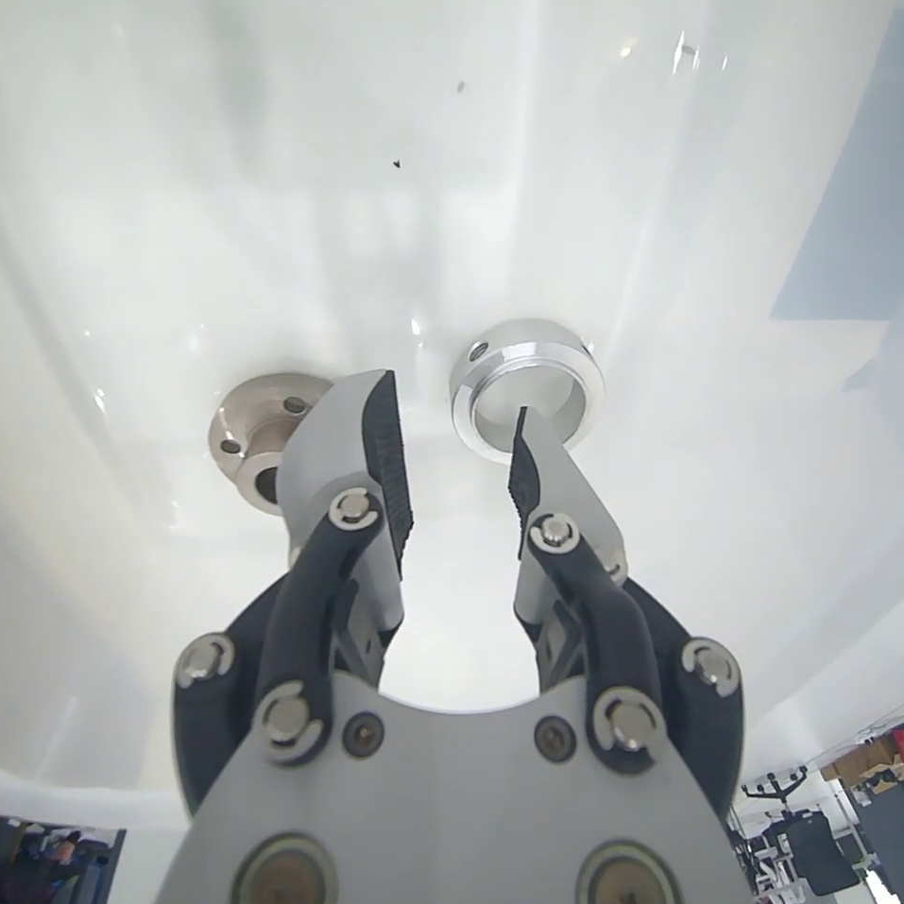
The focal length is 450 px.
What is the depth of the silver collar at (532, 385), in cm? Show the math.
Real size: about 4.8 cm
Edges: (450, 403), (601, 371)
Size in the image = sqrt((601 - 450)^2 + (403 - 371)^2) = 154 px
Depth = focal length * real size / size in the image = 450 * 4.8 / 154 = 14.0 cm
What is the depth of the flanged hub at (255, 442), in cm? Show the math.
Real size: about 4.0 cm
Edges: (237, 488), (284, 372)
Size in the image = sqrt((284 - 237)^2 + (488 - 372)^2) = 125 px
Depth = focal length * real size / size in the image = 450 * 4.0 / 125 = 14.4 cm
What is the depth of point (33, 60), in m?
0.091
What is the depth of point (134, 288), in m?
0.125
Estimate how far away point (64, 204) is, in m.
0.110
